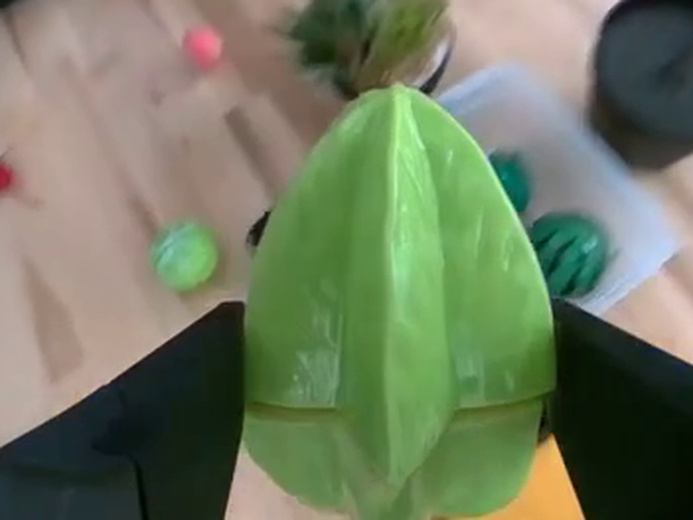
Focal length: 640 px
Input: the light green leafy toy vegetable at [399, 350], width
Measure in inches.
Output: 2.0in wide.
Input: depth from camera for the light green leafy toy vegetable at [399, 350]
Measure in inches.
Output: It's 3.4in away.
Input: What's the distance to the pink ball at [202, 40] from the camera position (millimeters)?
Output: Looks like 551mm.
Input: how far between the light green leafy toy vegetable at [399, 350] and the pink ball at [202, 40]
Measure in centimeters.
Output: Around 51.2cm, point to point.
